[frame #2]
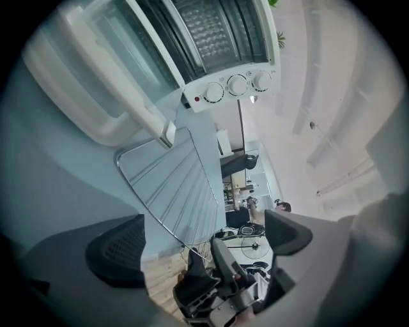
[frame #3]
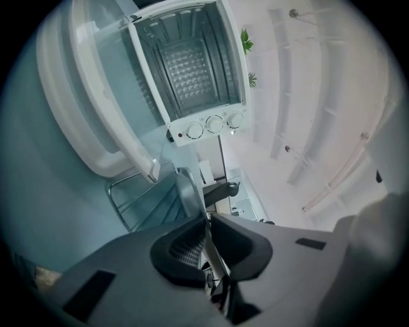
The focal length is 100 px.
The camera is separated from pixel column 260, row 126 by 364.6 cm.
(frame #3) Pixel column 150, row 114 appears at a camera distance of 21.3 cm.
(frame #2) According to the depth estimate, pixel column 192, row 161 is 24.7 cm from the camera.
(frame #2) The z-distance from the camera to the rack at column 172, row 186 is 15.2 cm.
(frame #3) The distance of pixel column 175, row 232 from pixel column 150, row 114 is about 26.5 cm.
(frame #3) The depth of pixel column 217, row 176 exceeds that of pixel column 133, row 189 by 111.4 cm.
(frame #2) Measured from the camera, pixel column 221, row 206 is 45.3 cm away.
